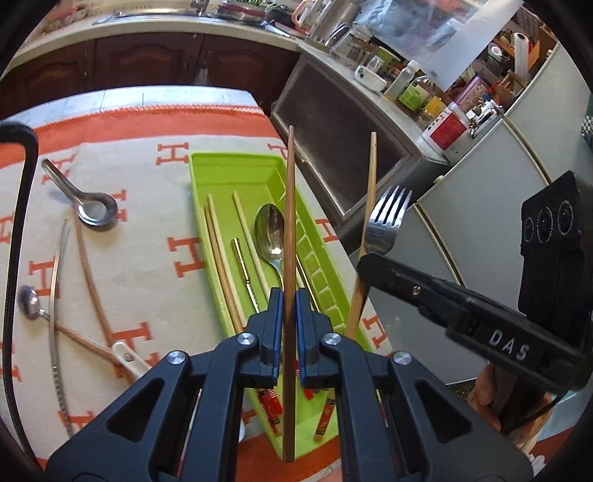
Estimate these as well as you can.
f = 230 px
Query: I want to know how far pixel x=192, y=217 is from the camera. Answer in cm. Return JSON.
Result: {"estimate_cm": 24.8}
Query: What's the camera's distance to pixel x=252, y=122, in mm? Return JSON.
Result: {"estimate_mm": 404}
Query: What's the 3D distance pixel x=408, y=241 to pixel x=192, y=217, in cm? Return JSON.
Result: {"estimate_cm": 56.4}
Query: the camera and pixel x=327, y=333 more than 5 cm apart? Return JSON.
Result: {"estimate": true}
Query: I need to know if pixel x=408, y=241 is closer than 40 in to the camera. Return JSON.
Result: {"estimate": true}
